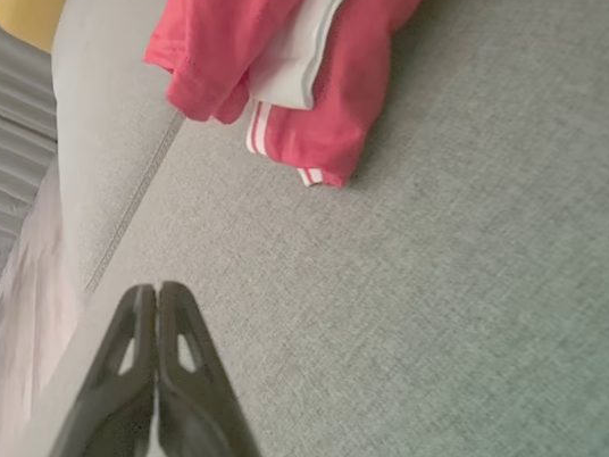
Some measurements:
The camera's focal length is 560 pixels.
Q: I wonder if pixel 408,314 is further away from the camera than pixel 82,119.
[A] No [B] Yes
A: [A]
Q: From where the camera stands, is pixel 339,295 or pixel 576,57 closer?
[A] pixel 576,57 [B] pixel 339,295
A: [A]
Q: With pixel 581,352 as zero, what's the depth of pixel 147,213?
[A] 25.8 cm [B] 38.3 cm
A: [A]
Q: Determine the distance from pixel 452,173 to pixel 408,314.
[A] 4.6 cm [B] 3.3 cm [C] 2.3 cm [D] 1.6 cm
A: [A]
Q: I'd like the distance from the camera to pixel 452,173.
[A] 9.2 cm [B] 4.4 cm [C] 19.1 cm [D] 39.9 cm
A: [C]
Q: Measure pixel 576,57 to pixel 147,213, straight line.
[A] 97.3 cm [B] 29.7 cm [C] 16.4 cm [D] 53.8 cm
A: [B]
